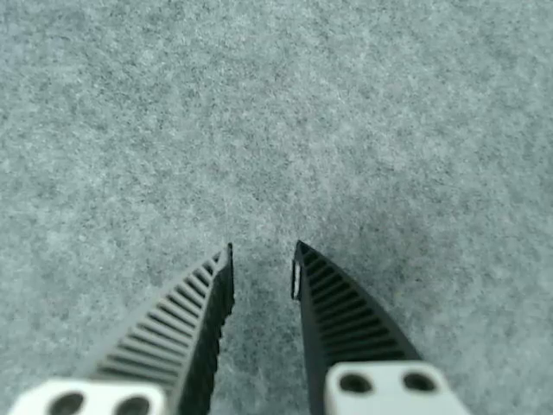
Q: Distance, pixel (x=342, y=93) to pixel (x=402, y=268)? I need it in mm. Answer in JSON.
A: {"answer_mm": 77}
Q: what is distance of pixel (x=536, y=103) to the camera
I need it in mm. Answer in JSON.
A: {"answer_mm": 176}
Q: Measure pixel (x=255, y=278) to pixel (x=536, y=103), straight line. I need it in mm. Answer in JSON.
A: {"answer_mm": 147}
Q: Say which is nearer to the lens: pixel (x=255, y=278) or pixel (x=384, y=336). Answer in JSON.
A: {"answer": "pixel (x=384, y=336)"}
